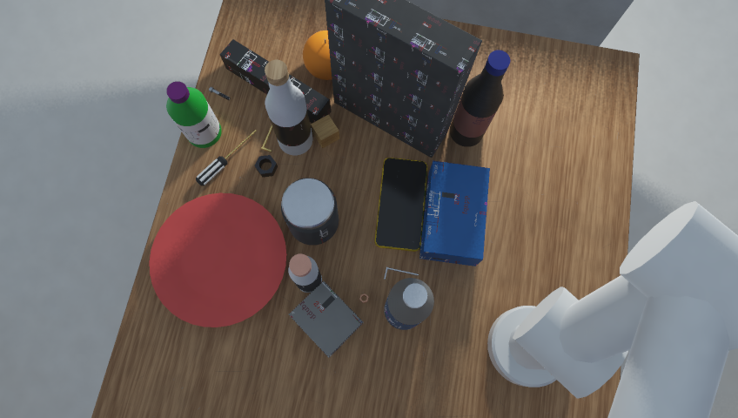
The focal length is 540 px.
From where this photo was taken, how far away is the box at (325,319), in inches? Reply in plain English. It's roughly 32.7 inches from the lens.
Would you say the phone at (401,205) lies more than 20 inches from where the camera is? Yes.
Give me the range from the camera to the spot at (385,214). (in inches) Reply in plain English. Around 35.4 inches.
